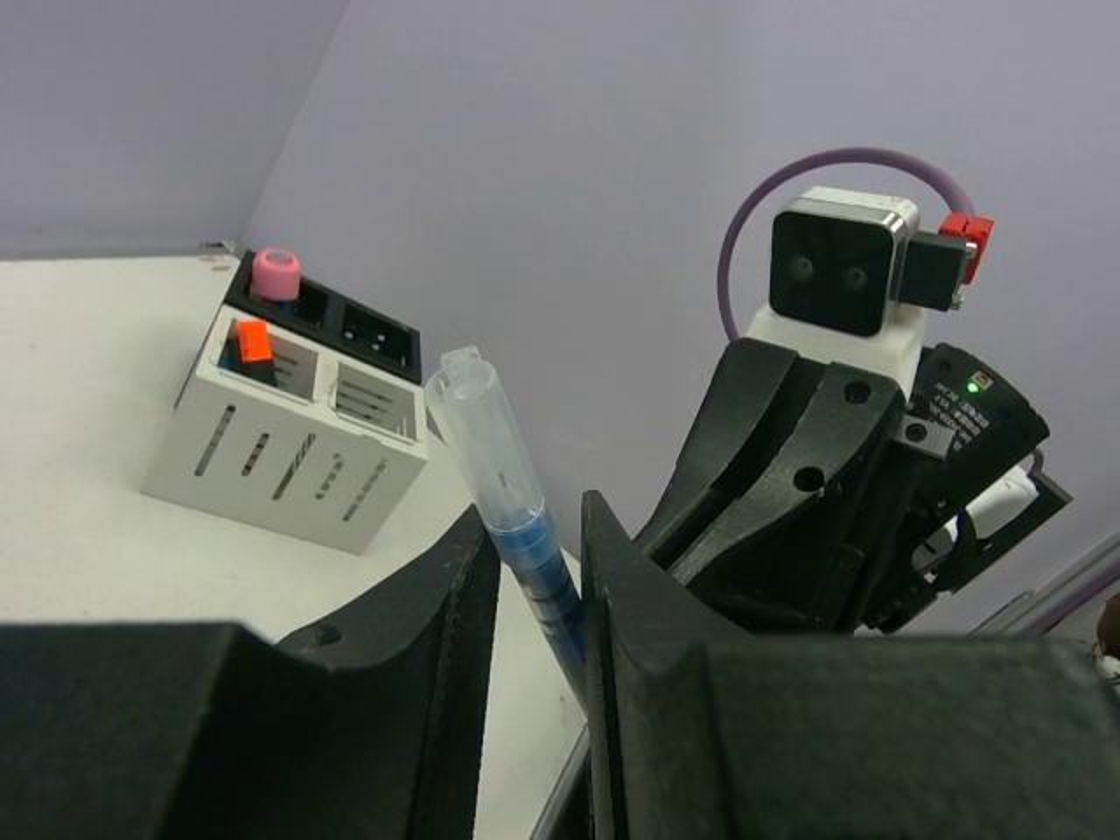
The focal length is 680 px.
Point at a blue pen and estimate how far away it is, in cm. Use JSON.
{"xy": [497, 461], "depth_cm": 10.8}
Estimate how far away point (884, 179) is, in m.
0.665
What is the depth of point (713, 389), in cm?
22.1
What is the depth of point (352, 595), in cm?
58.7
